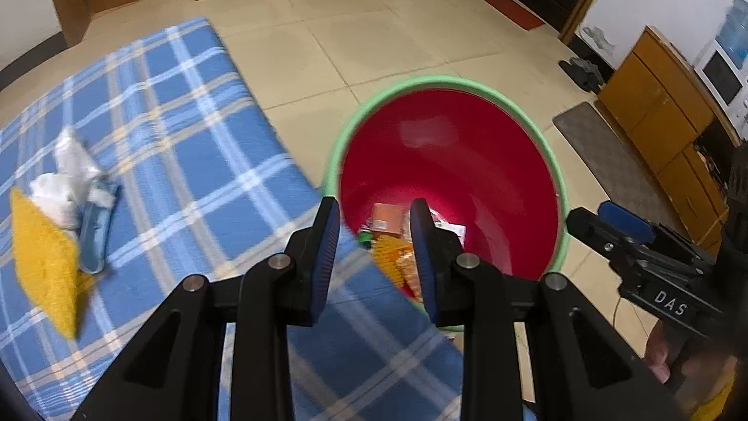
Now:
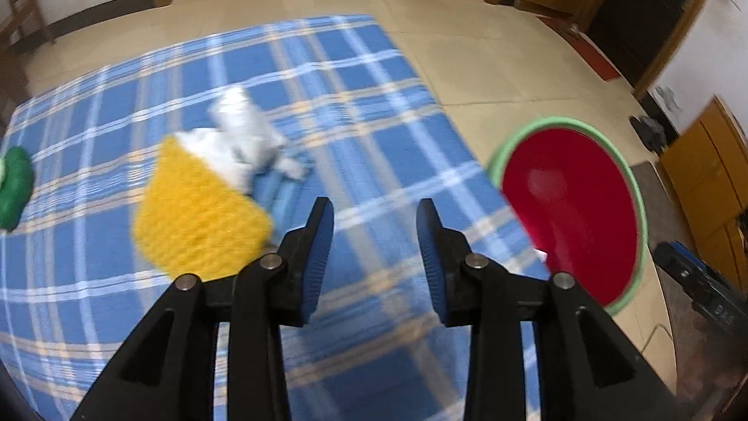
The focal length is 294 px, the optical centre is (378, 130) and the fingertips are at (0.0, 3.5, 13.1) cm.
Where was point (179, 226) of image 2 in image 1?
[32, 264]
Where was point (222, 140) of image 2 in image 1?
[55, 182]
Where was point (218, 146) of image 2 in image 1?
[50, 189]
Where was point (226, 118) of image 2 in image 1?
[58, 161]
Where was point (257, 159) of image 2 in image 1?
[74, 194]
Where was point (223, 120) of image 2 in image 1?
[57, 163]
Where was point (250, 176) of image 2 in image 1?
[72, 211]
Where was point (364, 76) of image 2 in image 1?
[179, 85]
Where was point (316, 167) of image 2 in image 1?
[125, 191]
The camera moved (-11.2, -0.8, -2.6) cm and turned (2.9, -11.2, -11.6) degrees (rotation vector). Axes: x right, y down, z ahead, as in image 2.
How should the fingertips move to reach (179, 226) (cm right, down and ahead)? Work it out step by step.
In image 1: (32, 264)
Lens distortion: too large to triangulate
Depth ~ 13.2 cm
Right of the camera ~ -11.3 cm
Down from the camera ~ 5.5 cm
Offset = (right, down, depth) - fingertips = (-11.3, 5.5, 13.2) - (0.0, 3.5, 13.1) = (-11.3, 2.0, 0.1) cm
Would closing now pinch that exact spot? no
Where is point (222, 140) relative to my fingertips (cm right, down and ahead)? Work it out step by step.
In image 1: (55, 182)
Lens distortion: too large to triangulate
Depth ~ 18.2 cm
Right of the camera ~ -10.7 cm
Down from the camera ~ 0.7 cm
Offset = (right, down, depth) - fingertips = (-10.7, 0.7, 18.2) - (0.0, 3.5, 13.1) = (-10.7, -2.8, 5.1) cm
Would closing now pinch that exact spot? no
